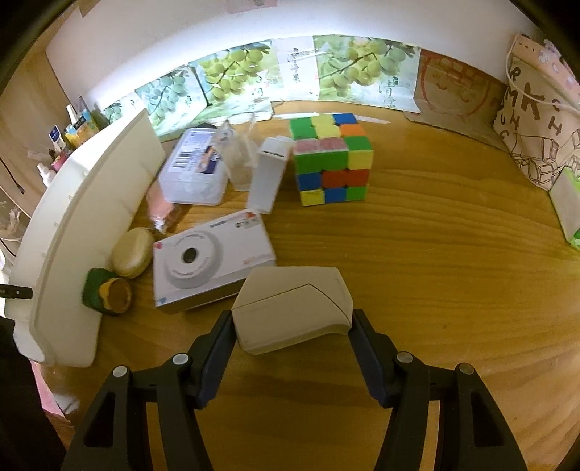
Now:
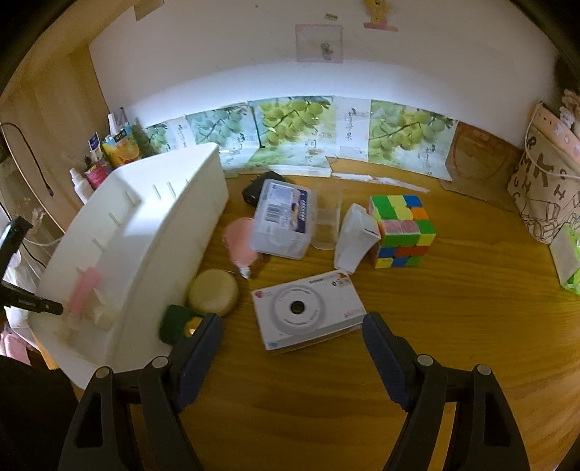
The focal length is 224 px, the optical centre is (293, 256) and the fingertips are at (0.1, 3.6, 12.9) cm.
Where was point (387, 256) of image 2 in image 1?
[313, 188]
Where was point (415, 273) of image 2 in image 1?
[361, 210]
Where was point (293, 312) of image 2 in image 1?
[184, 262]
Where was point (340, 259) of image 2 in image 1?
[251, 196]
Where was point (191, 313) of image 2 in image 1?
[110, 275]
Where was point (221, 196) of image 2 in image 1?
[152, 155]
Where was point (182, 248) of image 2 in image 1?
[103, 212]
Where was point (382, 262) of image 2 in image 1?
[309, 197]
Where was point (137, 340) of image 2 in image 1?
[65, 308]
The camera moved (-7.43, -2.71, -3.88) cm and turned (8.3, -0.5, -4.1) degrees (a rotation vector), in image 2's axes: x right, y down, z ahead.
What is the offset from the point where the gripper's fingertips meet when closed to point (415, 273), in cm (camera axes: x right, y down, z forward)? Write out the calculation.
Match in image 1: (361, 210)
Lens distortion: too large to triangulate
Depth ≈ 21.8 cm
Right of the camera ≈ 13.2 cm
Down from the camera ≈ 1.9 cm
Offset = (right, down, depth) - fingertips = (13.2, 1.9, 21.8) - (0.1, 3.6, 12.9) = (13.1, -1.7, 8.9) cm
If I closed now, would that point be between the fingertips? no
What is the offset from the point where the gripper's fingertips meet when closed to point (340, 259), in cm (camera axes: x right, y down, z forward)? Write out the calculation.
Match in image 1: (251, 196)
Lens distortion: small
Corrected for the turn = (251, 196) rotated by (-8.3, 0.5, 4.1) degrees = (257, 227)
Parallax in x = 257 - 340 = -83 px
Pixels from centre = 257 - 293 = -36 px
Depth = (focal length · move right - pixels from centre · move ahead) / parallax = (224 · (-7.43) - (-36) · (-3.88)) / (-83) = (-1664.32 - 139.68) / (-83) = -1804 / (-83) = 21.7 cm
Right of the camera = (x - centre x) · depth / focal length = (340 - 293) · 21.7 / 224 = 4.6 cm
Down from the camera = (y - centre y) · depth / focal length = (259 - 256) · 21.7 / 224 = 0.3 cm
Offset = (right, down, depth) - fingertips = (4.6, 0.3, 21.7) - (0.1, 3.6, 12.9) = (4.5, -3.3, 8.8) cm
If I closed now, would that point be between the fingertips? no
